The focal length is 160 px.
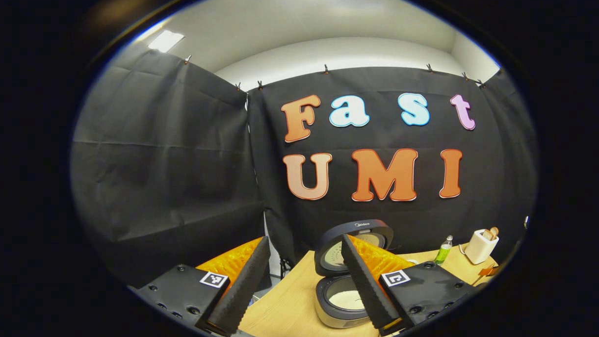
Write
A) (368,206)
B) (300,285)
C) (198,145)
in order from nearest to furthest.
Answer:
(300,285)
(198,145)
(368,206)

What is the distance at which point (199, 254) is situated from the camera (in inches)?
21.48

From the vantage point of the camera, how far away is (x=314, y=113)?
0.94 m

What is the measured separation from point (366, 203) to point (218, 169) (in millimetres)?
872

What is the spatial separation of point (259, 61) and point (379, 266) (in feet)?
5.69

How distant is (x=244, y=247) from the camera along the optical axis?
11.7 cm

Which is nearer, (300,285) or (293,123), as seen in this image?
(300,285)

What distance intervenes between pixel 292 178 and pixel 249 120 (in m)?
0.61

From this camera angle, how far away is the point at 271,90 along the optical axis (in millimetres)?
1085

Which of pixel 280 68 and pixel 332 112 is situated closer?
pixel 332 112

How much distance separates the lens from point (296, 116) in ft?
3.26

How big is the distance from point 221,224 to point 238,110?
88.7cm

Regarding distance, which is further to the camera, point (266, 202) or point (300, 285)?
point (266, 202)

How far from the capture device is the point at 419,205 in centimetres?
67.6

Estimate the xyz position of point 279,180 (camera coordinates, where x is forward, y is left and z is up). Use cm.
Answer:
(110.6, 14.0, -9.5)

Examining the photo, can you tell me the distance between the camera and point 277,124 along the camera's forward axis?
1060 mm

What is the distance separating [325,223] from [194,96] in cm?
118.2

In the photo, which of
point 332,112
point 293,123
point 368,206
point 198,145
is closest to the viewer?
point 198,145

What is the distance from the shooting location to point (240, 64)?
49.96 inches

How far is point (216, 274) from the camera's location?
0.218ft

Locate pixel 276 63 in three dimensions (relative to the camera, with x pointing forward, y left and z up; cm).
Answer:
(109.0, 20.5, 105.9)

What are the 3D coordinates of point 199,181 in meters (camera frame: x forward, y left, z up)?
(0.671, 0.503, -0.070)

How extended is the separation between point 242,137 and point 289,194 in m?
0.57
